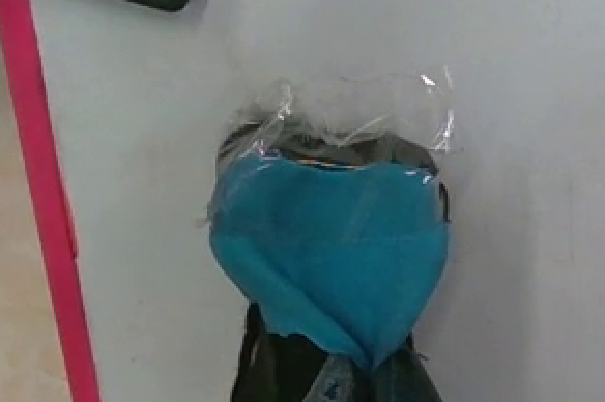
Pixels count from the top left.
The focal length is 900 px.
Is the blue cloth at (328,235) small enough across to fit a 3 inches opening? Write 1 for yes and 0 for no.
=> 1
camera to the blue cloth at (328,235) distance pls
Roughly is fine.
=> The blue cloth at (328,235) sits about 13 centimeters away.
